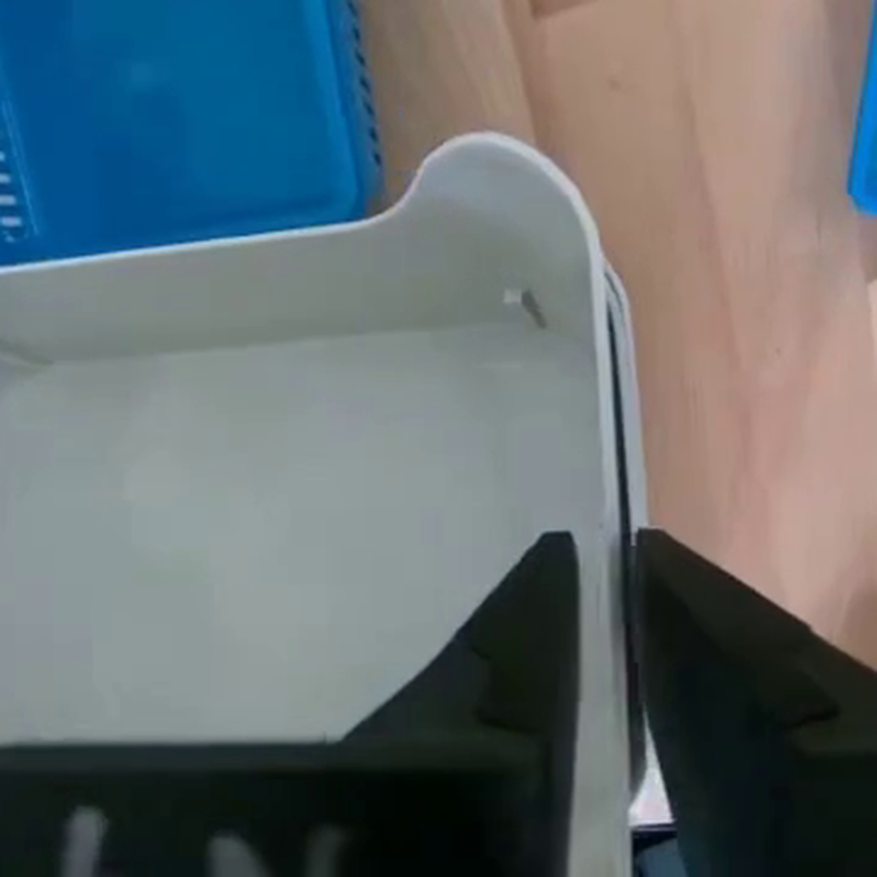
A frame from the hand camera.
Question: What's the left/right, up/down, in/out move that gets the jaws onto the blue basket at pixel (47,130)?
Answer: 19.5 centimetres to the left; 6.2 centimetres up; 22.8 centimetres forward

